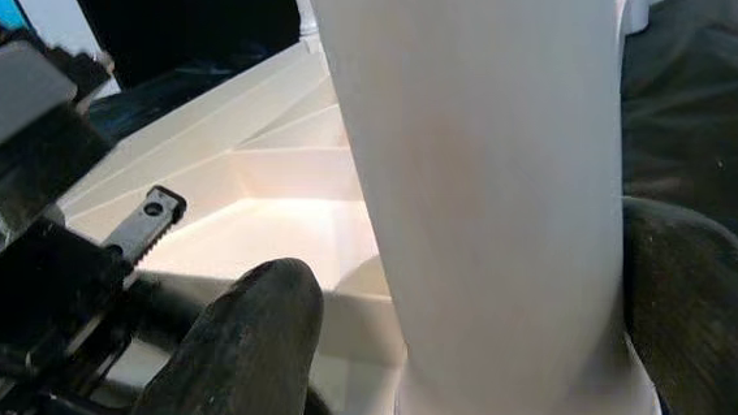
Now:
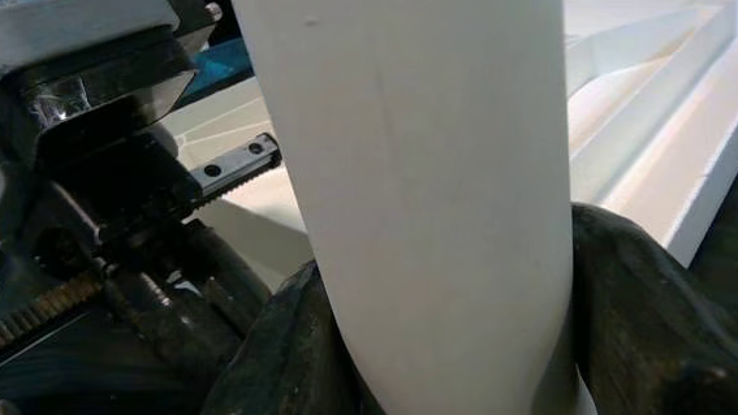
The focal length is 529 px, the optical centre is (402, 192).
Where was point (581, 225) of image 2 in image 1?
on the gripper
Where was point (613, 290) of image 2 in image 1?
on the gripper
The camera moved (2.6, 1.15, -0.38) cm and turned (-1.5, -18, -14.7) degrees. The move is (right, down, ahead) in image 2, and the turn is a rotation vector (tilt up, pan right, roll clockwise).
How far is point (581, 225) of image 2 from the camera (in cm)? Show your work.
Same point in image 1: it moves with the camera, so can't triangulate
Depth: about 7.6 cm
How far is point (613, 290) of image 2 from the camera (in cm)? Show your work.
Same point in image 1: it moves with the camera, so can't triangulate
Depth: about 6.5 cm
